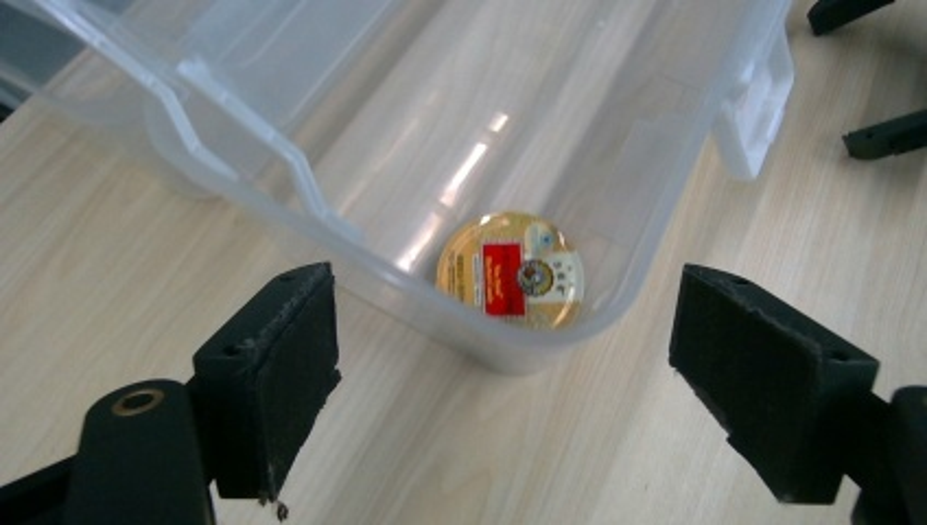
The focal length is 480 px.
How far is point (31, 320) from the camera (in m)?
0.251
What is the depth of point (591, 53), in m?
0.310
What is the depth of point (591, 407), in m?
0.227
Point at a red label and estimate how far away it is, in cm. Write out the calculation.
Pixel: (514, 267)
Endpoints: (501, 243), (504, 315)
Size in the image = √((504 − 501)² + (315 − 243)²) = 72 px
Real size ≈ 3.5 cm
Depth = focal length × real size / size in the image = 480 × 3.5 / 72 = 23.3 cm
